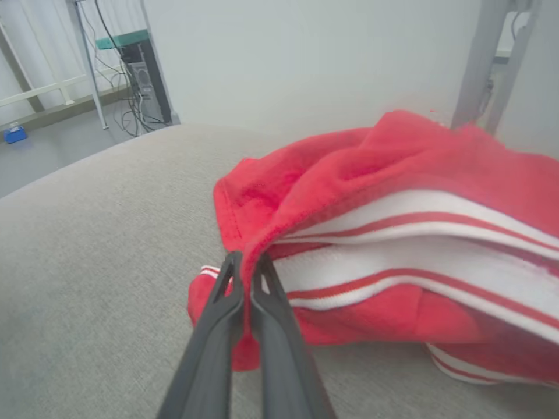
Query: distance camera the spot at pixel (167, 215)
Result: about 0.287m
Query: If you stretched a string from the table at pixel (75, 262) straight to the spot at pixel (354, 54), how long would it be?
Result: about 0.607m
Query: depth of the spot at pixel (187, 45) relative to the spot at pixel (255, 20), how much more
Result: about 0.171m
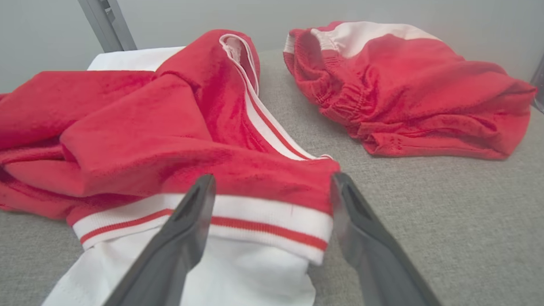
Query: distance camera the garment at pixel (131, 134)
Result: about 0.153m
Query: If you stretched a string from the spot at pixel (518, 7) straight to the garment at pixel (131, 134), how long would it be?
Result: about 0.759m
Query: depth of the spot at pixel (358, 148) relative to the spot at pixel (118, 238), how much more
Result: about 0.056m
